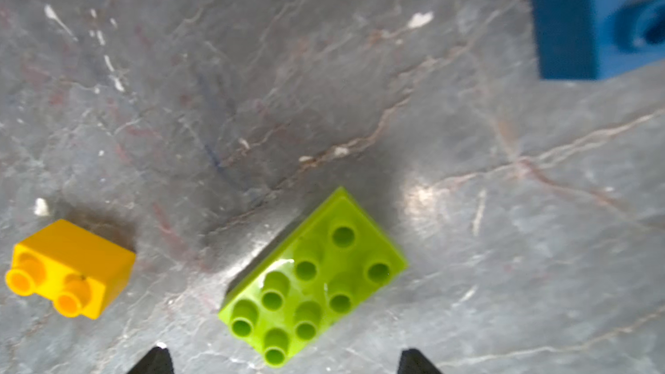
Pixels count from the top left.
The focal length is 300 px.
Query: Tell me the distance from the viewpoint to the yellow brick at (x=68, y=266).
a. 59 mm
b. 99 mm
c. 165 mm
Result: b
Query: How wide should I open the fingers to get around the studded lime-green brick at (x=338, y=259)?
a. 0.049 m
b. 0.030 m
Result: b
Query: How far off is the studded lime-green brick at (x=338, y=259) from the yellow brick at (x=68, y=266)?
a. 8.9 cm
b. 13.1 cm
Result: a
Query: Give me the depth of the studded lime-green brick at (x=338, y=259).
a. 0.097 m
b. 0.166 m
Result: a
